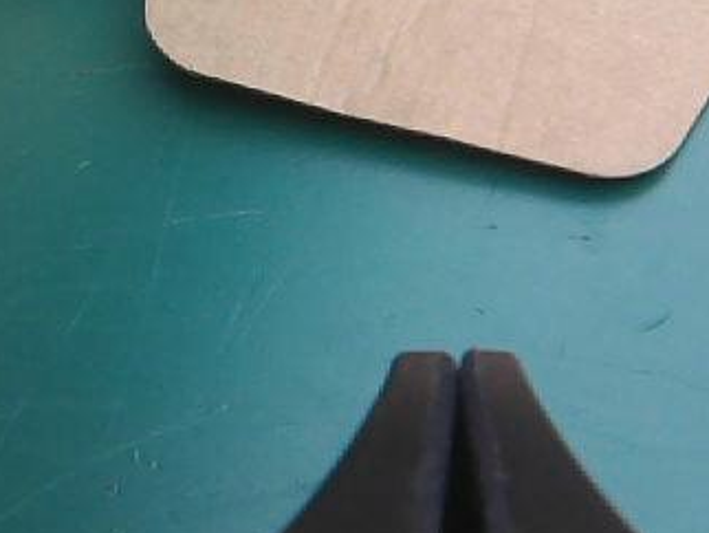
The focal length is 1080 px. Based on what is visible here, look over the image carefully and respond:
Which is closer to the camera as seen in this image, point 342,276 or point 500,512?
point 500,512

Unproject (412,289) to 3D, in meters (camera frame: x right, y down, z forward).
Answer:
(0.012, 0.005, 0.220)

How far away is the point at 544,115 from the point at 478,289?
4.5 centimetres

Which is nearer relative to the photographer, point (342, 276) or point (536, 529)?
point (536, 529)

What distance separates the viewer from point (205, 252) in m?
0.227

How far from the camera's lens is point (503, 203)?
0.746 feet

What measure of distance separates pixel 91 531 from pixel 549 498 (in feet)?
0.438

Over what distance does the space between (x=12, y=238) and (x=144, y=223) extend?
26 mm

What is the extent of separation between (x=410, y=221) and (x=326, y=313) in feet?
0.086

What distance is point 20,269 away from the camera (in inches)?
8.95

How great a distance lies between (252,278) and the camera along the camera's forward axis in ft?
0.734

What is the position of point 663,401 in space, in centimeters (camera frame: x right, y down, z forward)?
(5.9, 2.6, 20.8)

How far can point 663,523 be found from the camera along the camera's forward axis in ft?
0.650

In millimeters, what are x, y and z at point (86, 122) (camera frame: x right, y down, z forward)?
(-58, -32, 242)

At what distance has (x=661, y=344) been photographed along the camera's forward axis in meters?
0.212

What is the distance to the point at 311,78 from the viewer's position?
0.243m

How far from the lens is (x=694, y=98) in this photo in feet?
0.772

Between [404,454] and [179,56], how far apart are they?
167mm

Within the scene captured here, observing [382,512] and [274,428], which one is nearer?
[382,512]

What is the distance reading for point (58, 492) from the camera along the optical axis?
208 mm
